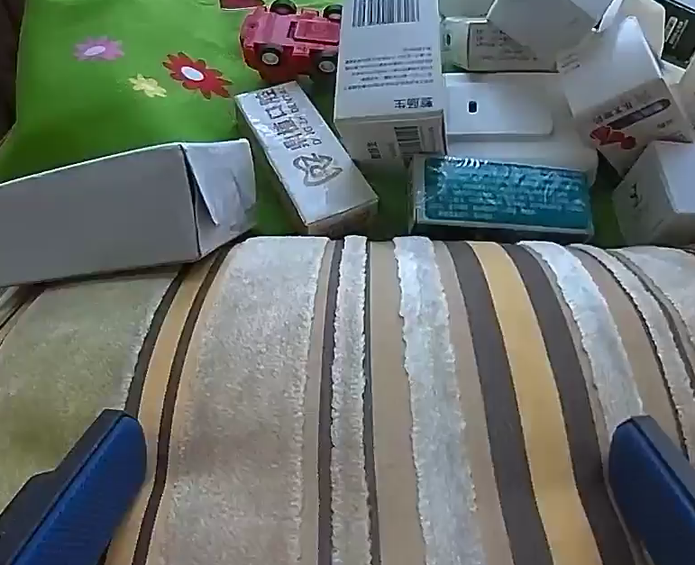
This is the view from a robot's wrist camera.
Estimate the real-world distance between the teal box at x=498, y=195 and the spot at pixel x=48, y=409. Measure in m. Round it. 0.16
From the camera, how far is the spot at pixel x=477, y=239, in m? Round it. 0.20
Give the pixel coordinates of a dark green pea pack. Not in frame
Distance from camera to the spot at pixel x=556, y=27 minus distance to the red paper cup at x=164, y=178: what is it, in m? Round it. No red paper cup visible
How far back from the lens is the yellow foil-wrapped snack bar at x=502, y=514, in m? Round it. No yellow foil-wrapped snack bar visible
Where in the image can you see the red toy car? x=292, y=37
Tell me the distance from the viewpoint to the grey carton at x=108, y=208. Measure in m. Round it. 0.15
